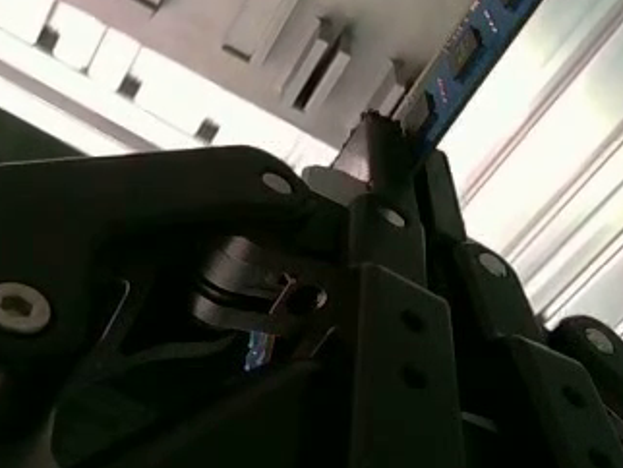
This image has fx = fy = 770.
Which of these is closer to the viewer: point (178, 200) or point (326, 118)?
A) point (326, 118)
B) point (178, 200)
B
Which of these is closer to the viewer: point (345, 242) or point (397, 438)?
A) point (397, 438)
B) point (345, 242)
A
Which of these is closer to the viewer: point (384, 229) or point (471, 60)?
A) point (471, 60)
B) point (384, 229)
B
